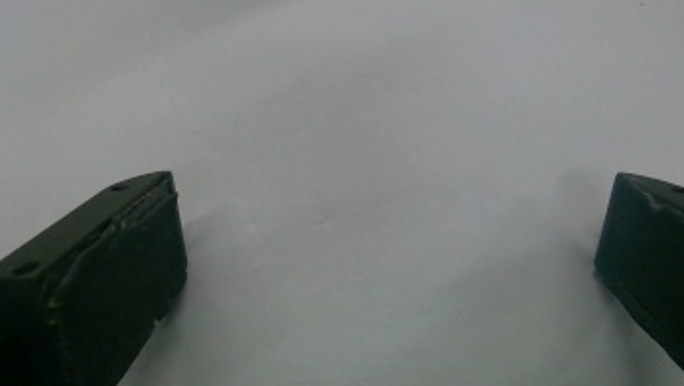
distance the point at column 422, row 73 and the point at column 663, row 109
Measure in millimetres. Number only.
66

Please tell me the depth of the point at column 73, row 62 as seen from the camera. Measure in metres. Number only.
0.125

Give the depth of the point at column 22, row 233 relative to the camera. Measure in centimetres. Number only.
10.5

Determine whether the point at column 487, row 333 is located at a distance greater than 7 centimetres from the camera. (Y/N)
Y.

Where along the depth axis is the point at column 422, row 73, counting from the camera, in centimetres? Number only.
11.8

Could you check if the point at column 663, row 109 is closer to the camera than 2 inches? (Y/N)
N.

